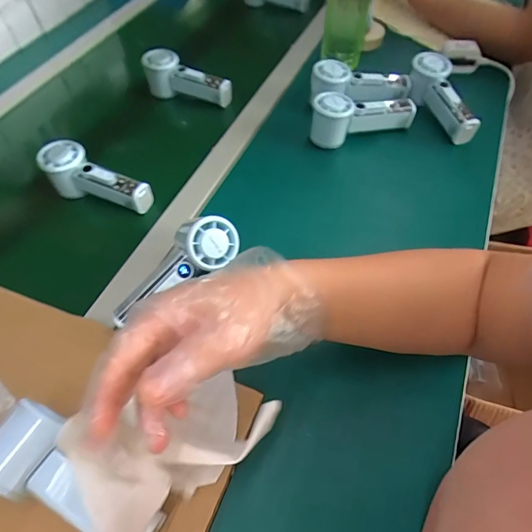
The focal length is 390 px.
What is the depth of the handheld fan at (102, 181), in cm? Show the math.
Edges: (38, 151), (145, 213)
Actual size ≈ 16.3 cm
Apparent size = √((145 − 38)² + (213 − 151)²) = 124 px
Depth = focal length × actual size / apparent size = 390 × 16.3 / 124 = 51.3 cm
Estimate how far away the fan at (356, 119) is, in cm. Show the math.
Edges: (311, 116), (410, 126)
Actual size ≈ 14.5 cm
Apparent size = √((410 − 311)² + (126 − 116)²) = 100 px
Depth = focal length × actual size / apparent size = 390 × 14.5 / 100 = 56.5 cm
